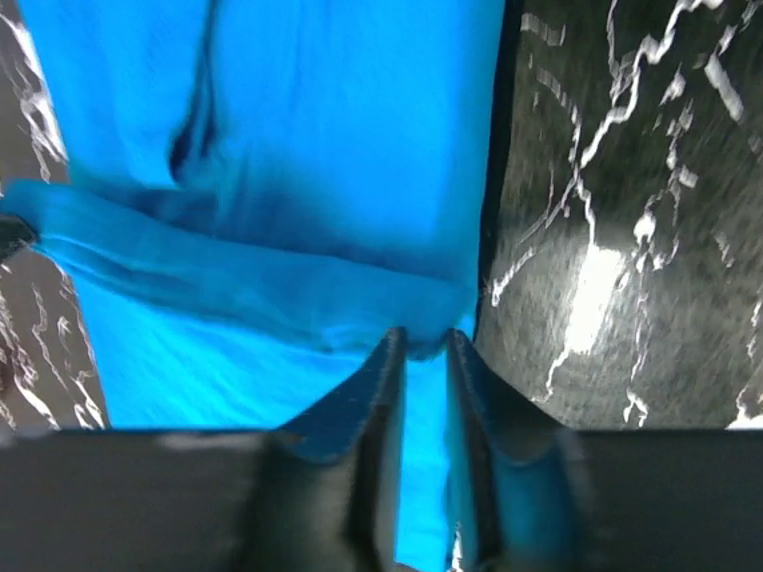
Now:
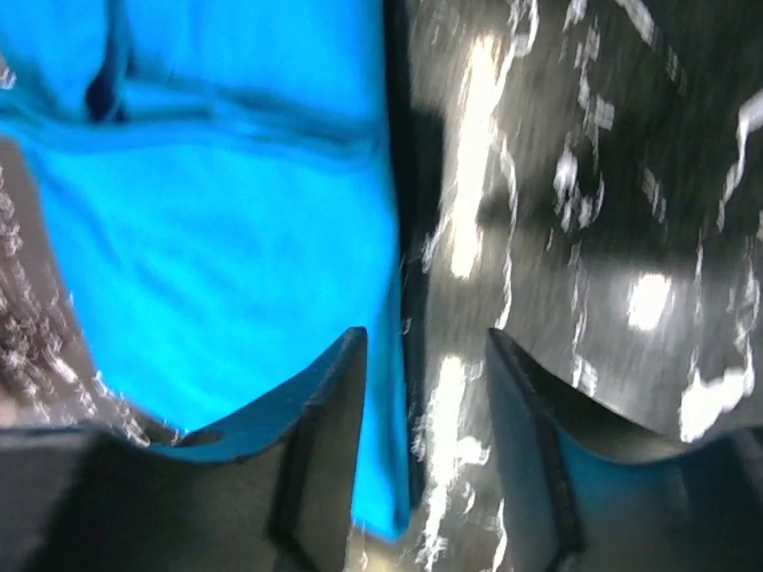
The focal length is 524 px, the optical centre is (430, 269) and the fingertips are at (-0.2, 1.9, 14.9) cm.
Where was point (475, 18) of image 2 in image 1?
[578, 86]
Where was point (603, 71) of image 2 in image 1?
[693, 140]
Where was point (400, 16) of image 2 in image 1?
[509, 80]
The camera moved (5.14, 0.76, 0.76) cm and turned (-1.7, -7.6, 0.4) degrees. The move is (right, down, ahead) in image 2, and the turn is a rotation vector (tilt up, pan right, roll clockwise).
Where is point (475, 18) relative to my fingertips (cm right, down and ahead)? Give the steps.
Match in image 1: (578, 86)
Lens distortion: small
Without the rotation = (578, 86) rotated by (1.7, 7.6, -0.4) degrees = (657, 58)
Parallax in x = 657 - 475 = 182 px
Pixels from centre = 657 - 430 = 227 px
Depth = (focal length * move right - pixels from centre * move ahead) / parallax = (524 * 5.14 - 227 * 0.76) / 182 = (2693.36 - 172.52) / 182 = 2520.84 / 182 = 13.9 cm
Right of the camera = (x - centre x) * depth / focal length = (475 - 430) * 13.9 / 524 = 1.2 cm
Down from the camera = (y - centre y) * depth / focal length = (18 - 269) * 13.9 / 524 = -6.7 cm
From the fingertips = (right, down, depth) - fingertips = (1.2, -6.7, 13.9) - (-0.2, 1.9, 14.9) = (1.4, -8.6, -1.0) cm
Between the fingers? no
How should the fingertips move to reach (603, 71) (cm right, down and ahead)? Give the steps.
Match in image 1: (693, 140)
Lens distortion: small
Without the rotation = (693, 140) rotated by (1.7, 7.6, -0.4) degrees = (788, 110)
Parallax in x = 788 - 603 = 185 px
Pixels from centre = 788 - 430 = 358 px
Depth = (focal length * move right - pixels from centre * move ahead) / parallax = (524 * 5.14 - 358 * 0.76) / 185 = (2693.36 - 272.08) / 185 = 2421.28 / 185 = 13.1 cm
Right of the camera = (x - centre x) * depth / focal length = (603 - 430) * 13.1 / 524 = 4.3 cm
Down from the camera = (y - centre y) * depth / focal length = (71 - 269) * 13.1 / 524 = -4.9 cm
From the fingertips = (right, down, depth) - fingertips = (4.3, -4.9, 13.1) - (-0.2, 1.9, 14.9) = (4.5, -6.8, -1.8) cm
Between the fingers? no
